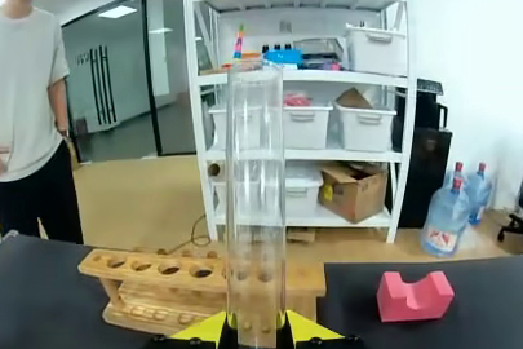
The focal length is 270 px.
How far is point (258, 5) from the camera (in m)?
1.33
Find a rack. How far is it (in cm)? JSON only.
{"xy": [388, 4], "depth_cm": 107.8}
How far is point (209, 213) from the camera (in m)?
1.67
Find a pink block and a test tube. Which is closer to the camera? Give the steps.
Pink block: pixel (425, 300), depth ≈ 25.3 cm
Test tube: pixel (255, 162), depth ≈ 9.7 cm
Compare the depths: 9.7 < 25.3
Closer to the camera: test tube
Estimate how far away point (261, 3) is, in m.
1.28
